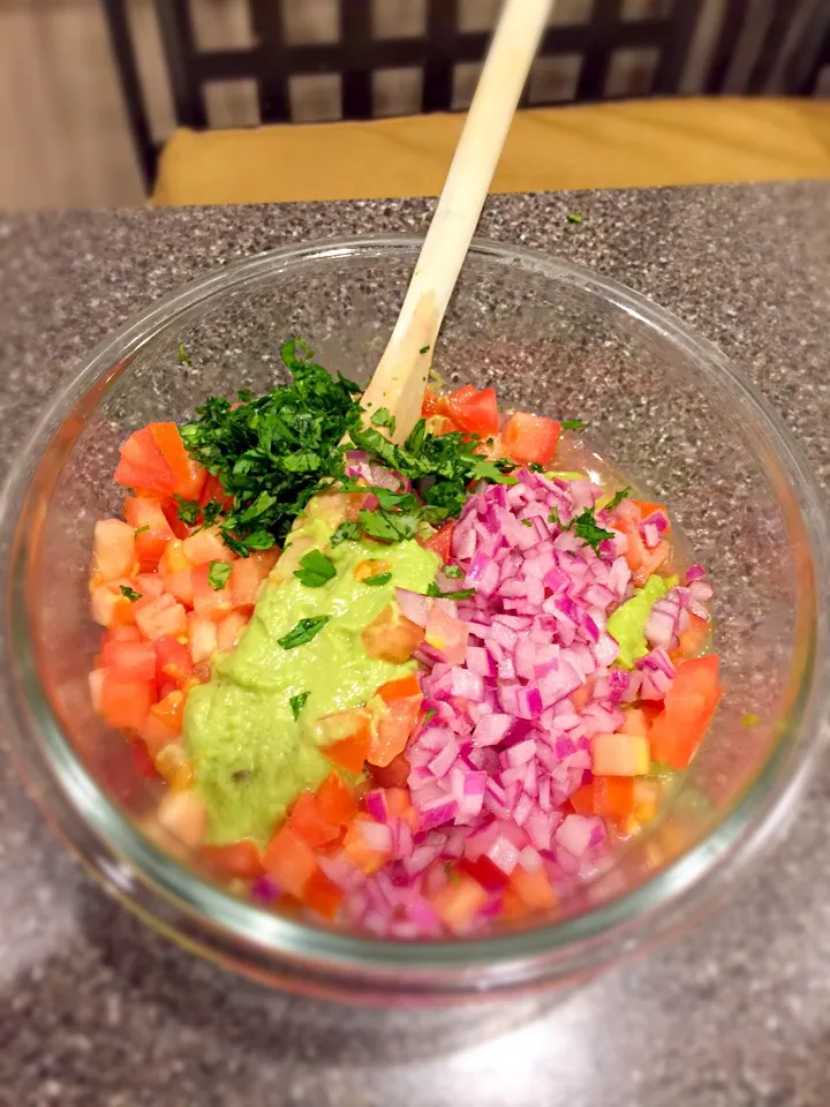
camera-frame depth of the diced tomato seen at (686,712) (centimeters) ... 37.7
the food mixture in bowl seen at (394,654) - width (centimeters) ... 17.2
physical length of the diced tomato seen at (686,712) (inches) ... 1.3
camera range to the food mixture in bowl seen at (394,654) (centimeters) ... 37.2
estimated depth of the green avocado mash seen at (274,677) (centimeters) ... 36.6
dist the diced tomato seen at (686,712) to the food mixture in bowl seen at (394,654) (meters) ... 0.081
